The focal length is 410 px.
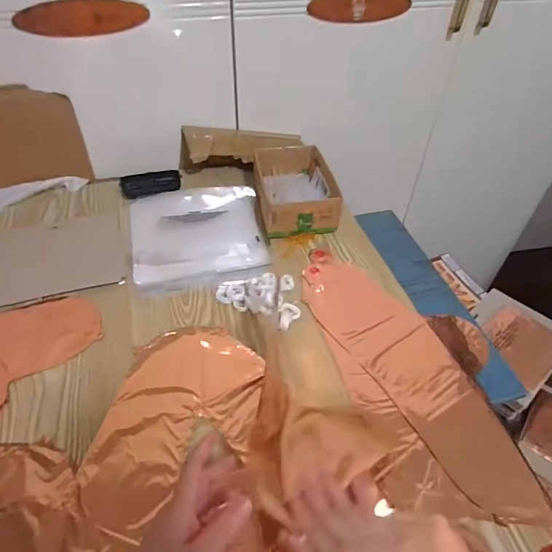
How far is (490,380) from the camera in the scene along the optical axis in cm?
56.3

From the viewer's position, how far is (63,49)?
25.69 inches

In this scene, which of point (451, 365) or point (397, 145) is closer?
point (451, 365)

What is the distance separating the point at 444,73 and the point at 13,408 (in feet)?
3.166

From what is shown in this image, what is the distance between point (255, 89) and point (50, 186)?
437 millimetres

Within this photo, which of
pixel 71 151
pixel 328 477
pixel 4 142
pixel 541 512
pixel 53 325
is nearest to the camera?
pixel 328 477

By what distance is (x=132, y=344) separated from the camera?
1.799 ft

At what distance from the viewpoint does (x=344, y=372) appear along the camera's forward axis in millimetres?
525

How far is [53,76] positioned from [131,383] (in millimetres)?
522

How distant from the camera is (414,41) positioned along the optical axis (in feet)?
2.710

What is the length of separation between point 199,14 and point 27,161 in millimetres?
424

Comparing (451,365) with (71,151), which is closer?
(451,365)

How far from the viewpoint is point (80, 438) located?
1.510 feet

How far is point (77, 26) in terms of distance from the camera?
63.8 cm

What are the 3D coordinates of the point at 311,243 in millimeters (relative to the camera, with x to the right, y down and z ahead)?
(60, -55, 694)

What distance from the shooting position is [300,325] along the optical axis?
0.567 metres

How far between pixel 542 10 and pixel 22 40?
1.223m

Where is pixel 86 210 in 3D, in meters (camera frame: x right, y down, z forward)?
(-0.345, -0.118, 0.745)

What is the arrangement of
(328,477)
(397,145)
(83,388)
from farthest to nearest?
(397,145) > (83,388) > (328,477)

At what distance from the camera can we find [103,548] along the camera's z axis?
38.5 cm

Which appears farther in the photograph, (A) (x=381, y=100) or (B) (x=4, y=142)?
(A) (x=381, y=100)

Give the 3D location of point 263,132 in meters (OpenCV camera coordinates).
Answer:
(-0.027, -0.304, 0.870)

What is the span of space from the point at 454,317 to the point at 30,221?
2.343 ft
